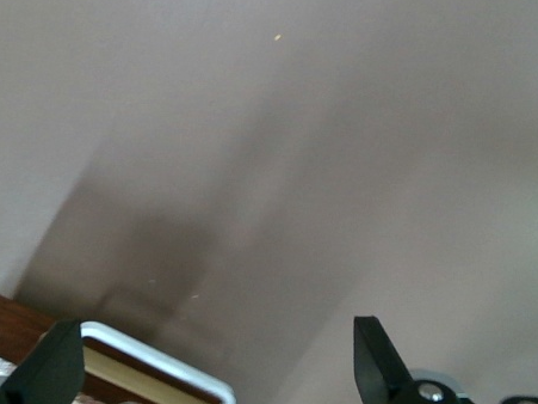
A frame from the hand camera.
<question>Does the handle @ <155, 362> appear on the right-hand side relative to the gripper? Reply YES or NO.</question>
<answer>NO</answer>
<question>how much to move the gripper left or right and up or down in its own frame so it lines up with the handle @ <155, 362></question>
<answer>left: 7.1 centimetres, down: 15.2 centimetres</answer>
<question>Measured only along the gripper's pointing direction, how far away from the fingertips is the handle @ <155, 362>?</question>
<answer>23.5 centimetres</answer>
